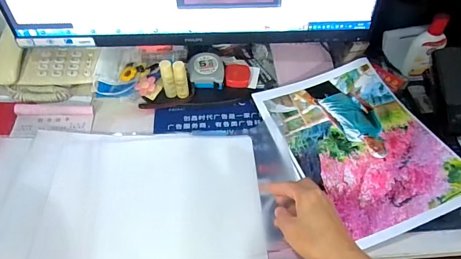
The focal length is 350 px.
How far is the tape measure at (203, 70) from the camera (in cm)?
63.0
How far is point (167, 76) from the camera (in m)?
0.585
